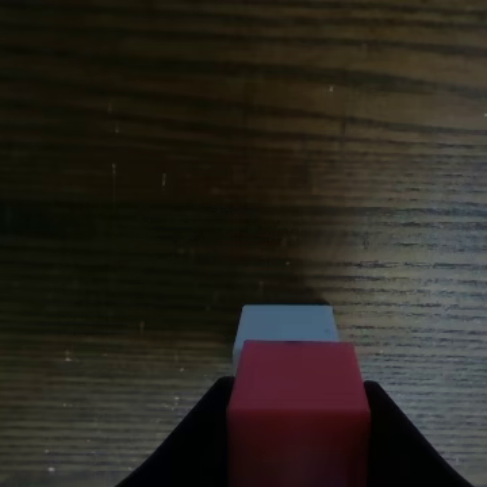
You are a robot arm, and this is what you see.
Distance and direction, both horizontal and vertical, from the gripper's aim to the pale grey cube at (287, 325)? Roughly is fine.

3 millimeters to the left; 5 millimeters up

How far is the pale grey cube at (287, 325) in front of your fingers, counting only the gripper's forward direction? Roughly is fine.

23 millimeters

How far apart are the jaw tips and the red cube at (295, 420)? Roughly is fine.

23 millimeters

